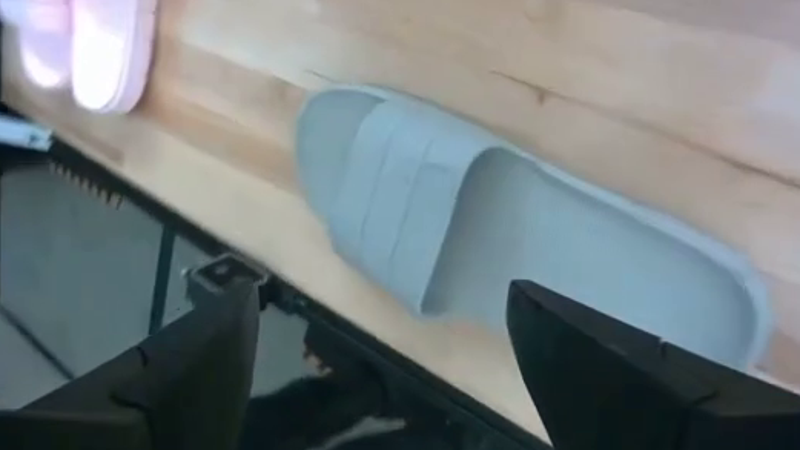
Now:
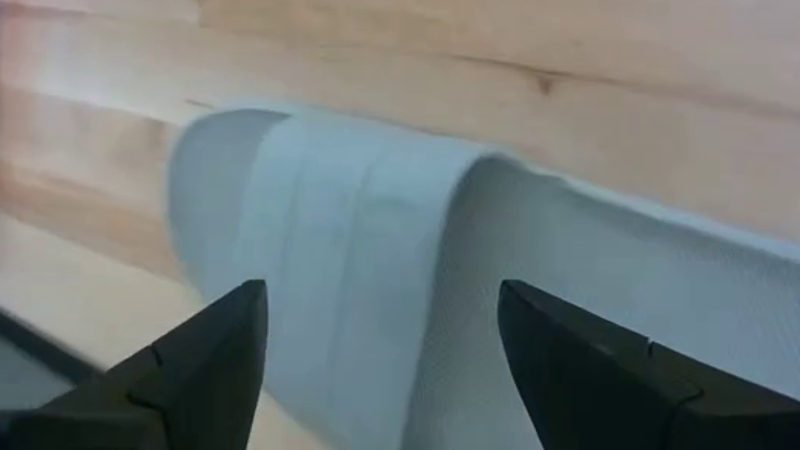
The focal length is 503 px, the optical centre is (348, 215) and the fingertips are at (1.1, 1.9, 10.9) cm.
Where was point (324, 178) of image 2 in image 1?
[401, 150]
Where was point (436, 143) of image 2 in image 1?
[466, 135]
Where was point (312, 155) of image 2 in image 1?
[396, 133]
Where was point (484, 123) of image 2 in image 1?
[501, 116]
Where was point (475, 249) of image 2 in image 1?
[484, 196]
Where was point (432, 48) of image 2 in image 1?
[474, 62]
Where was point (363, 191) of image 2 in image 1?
[422, 161]
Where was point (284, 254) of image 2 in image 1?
[375, 186]
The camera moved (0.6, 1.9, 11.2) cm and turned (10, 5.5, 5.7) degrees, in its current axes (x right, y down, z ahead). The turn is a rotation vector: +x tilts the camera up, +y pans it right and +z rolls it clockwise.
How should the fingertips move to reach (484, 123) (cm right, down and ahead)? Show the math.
Same point in image 1: (501, 116)
Lens distortion: small
With the camera's turn undone = (501, 116) rotated by (-10, -5.5, -5.7) degrees = (441, 195)
Disparity in y = 195 - 123 = 72 px
Pixels from centre = 195 - 215 = -20 px
Depth = (focal length · move down - pixels from centre · move ahead) / disparity = (503 · 1.9 - (-20) · 11.2) / 72 = (955.7 - (-224)) / 72 = 1179.7 / 72 = 16.4 cm
Right of the camera = (x - centre x) · depth / focal length = (484 - 348) · 16.4 / 503 = 4.4 cm
Down from the camera = (y - centre y) · depth / focal length = (123 - 215) · 16.4 / 503 = -3.0 cm
Offset = (right, down, depth) - fingertips = (4.4, -3.0, 16.4) - (1.1, 1.9, 10.9) = (3.3, -4.9, 5.5) cm
If I closed now, would that point be between the fingertips? no
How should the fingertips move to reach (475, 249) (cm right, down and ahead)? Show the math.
Same point in image 1: (484, 196)
Lens distortion: small
With the camera's turn undone = (484, 196) rotated by (-10, -5.5, -5.7) degrees = (436, 273)
Disparity in x = 436 - 475 = -39 px
Pixels from centre = 436 - 348 = 88 px
Depth = (focal length · move right - pixels from centre · move ahead) / disparity = (503 · 0.6 - 88 · 11.2) / (-39) = (301.8 - 985.6) / (-39) = -683.8 / (-39) = 17.5 cm
Right of the camera = (x - centre x) · depth / focal length = (475 - 348) · 17.5 / 503 = 4.4 cm
Down from the camera = (y - centre y) · depth / focal length = (249 - 215) · 17.5 / 503 = 1.2 cm
Offset = (right, down, depth) - fingertips = (4.4, 1.2, 17.5) - (1.1, 1.9, 10.9) = (3.3, -0.7, 6.6) cm
If I closed now, would that point be between the fingertips? no
